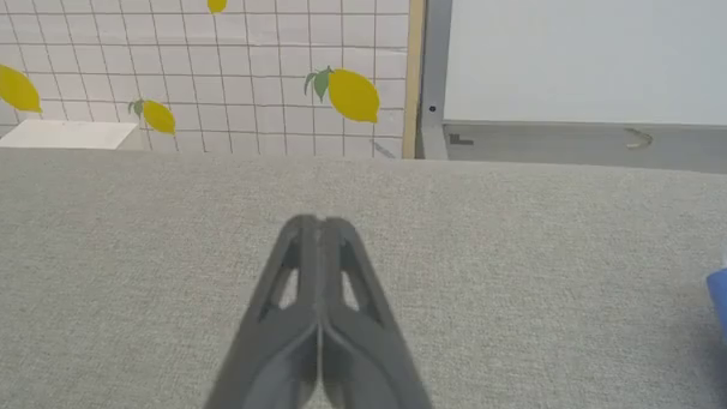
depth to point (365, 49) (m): 0.897
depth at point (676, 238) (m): 0.369
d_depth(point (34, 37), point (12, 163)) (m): 0.493
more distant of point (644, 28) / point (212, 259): point (644, 28)
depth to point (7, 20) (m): 0.907
